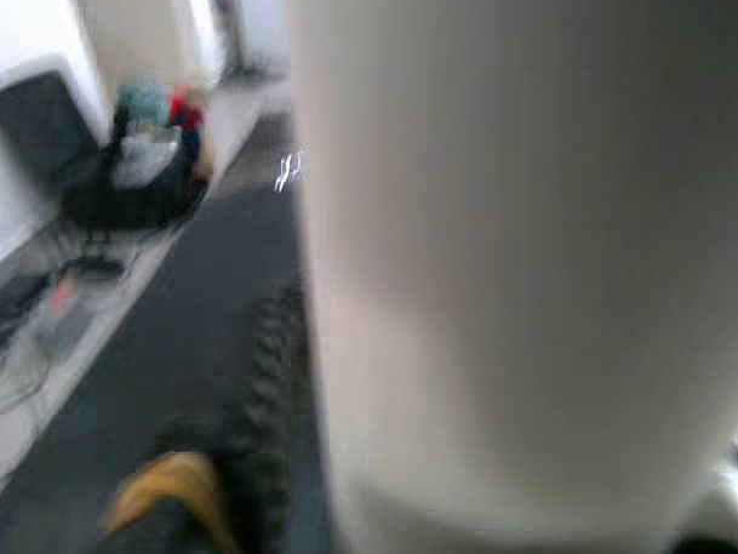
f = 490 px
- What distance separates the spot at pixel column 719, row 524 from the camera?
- 0.074 m
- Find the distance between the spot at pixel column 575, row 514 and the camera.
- 0.070 m
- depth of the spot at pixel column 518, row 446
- 0.064 m
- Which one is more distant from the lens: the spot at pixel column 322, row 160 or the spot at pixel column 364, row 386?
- the spot at pixel column 364, row 386
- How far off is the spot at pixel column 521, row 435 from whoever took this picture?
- 0.063 m
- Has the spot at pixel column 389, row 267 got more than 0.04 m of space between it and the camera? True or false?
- true
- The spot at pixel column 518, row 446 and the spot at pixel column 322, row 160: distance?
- 0.045 m
